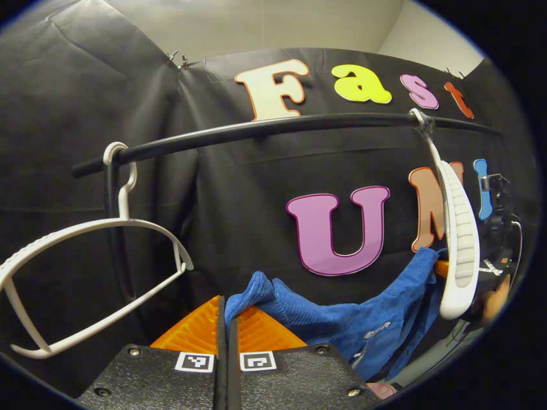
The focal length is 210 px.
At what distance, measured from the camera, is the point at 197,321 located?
9.7 cm

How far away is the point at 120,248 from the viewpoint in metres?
0.148

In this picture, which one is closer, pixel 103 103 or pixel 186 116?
pixel 103 103

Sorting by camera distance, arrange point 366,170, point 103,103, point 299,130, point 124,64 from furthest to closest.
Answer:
point 366,170 → point 124,64 → point 103,103 → point 299,130

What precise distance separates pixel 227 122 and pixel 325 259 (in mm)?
570

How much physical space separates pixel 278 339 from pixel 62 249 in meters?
0.288

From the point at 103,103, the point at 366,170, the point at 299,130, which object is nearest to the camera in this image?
the point at 299,130

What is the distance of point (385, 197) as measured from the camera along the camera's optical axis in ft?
1.870

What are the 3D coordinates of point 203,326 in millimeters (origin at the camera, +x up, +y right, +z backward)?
(-77, -34, -92)

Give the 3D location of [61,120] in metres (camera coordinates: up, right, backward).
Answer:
(0.144, -0.296, -0.156)

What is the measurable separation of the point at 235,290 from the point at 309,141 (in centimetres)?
55.1

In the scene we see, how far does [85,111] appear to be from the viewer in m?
0.204

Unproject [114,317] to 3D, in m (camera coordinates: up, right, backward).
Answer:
(-0.112, -0.125, -0.112)

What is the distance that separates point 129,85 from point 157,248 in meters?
0.438

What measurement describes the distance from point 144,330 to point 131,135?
1.292 feet

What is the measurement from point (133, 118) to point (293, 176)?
0.451m

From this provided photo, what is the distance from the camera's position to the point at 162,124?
455mm

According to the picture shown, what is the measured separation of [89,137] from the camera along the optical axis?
0.219m

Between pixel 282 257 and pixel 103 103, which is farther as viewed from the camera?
pixel 282 257

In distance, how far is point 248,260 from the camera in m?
0.584

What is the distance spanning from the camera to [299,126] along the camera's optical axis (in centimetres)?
17.8

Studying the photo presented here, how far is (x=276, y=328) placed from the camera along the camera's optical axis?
3.86 inches

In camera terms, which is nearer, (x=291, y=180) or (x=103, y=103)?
(x=103, y=103)
